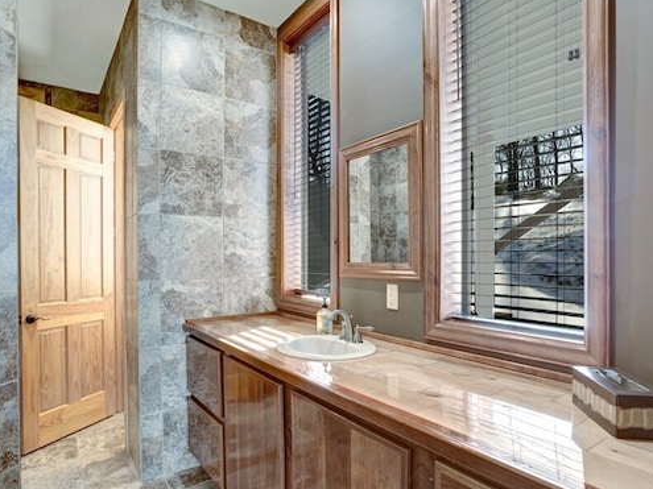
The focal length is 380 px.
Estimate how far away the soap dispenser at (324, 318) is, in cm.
195.8
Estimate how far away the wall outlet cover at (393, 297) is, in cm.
176.1
